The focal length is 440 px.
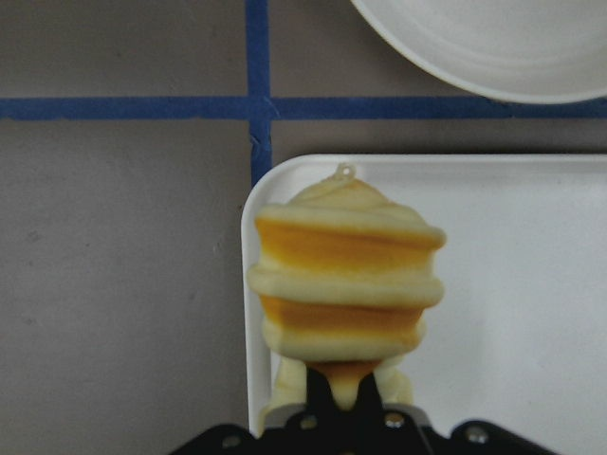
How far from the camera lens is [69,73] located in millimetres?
195

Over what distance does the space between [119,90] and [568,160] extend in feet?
0.67

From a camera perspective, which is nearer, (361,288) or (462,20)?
(361,288)

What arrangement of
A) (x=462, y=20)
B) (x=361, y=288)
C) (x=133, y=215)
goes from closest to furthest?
(x=361, y=288)
(x=462, y=20)
(x=133, y=215)

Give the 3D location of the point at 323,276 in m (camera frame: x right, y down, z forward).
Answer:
(0.005, 0.014, 0.127)

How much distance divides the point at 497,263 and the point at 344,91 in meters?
0.11

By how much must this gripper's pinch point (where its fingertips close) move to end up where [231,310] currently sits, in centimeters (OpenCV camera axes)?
(-4.9, -1.5, 6.4)

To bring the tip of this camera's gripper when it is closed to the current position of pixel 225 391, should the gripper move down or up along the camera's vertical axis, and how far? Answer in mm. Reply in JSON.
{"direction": "down", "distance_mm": 30}

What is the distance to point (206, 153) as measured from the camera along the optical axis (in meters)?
0.20

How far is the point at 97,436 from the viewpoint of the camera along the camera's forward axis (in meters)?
0.24

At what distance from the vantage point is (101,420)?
23.9 cm

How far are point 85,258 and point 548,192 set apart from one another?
226 mm

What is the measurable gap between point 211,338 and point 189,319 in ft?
0.05

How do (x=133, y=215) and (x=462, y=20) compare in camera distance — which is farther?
(x=133, y=215)

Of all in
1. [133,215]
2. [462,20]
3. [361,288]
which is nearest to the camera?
[361,288]

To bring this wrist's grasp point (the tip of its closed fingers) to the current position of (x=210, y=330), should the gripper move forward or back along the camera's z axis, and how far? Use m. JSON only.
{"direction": "forward", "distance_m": 0.067}

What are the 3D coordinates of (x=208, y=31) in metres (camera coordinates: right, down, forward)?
(-0.042, -0.085, 0.191)

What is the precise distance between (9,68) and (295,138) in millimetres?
130

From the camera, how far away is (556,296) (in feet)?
0.73

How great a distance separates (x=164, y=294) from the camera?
0.728 ft

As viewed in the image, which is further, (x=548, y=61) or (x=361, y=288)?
(x=548, y=61)

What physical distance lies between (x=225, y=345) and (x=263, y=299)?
0.11 metres

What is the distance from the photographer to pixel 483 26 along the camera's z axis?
18.6 cm

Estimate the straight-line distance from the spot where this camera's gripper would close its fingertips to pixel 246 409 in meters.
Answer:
0.10

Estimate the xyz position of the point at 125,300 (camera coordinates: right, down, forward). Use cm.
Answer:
(-9.1, 3.7, 22.2)

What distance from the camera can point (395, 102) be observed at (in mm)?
200

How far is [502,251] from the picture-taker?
0.22m
